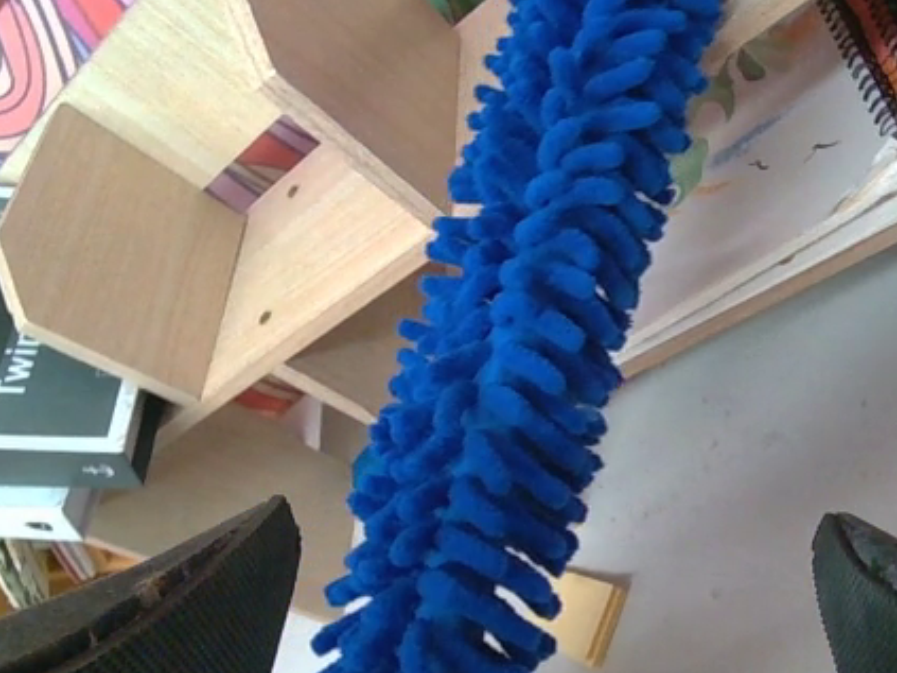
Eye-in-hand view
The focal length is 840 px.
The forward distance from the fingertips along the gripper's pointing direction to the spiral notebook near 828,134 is 26.2 cm.
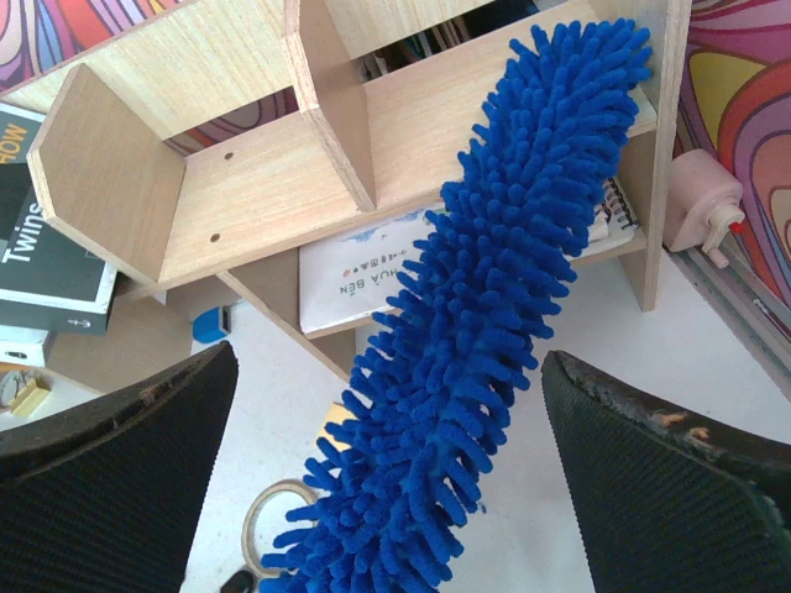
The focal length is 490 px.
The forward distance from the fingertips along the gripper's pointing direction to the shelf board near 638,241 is 20.6 cm.
